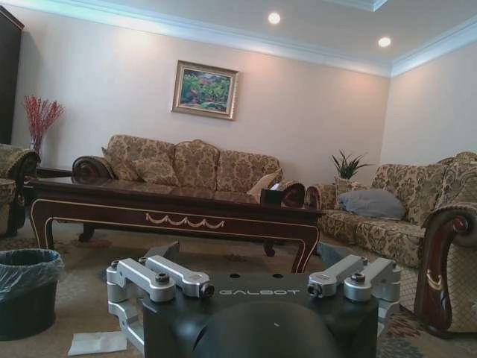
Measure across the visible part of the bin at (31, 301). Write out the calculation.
Real span ≈ 33.7 cm
Opposite edges: (31, 248), (31, 335)
Span in pixels = 335 - 248 = 87 px
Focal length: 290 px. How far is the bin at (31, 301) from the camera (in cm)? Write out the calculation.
Distance from the camera = focal length × real span / span in pixels = 290 × 33.7 / 87 = 112.3 cm
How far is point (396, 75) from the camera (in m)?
4.141
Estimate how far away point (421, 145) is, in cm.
352.8
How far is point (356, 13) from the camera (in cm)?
313.4
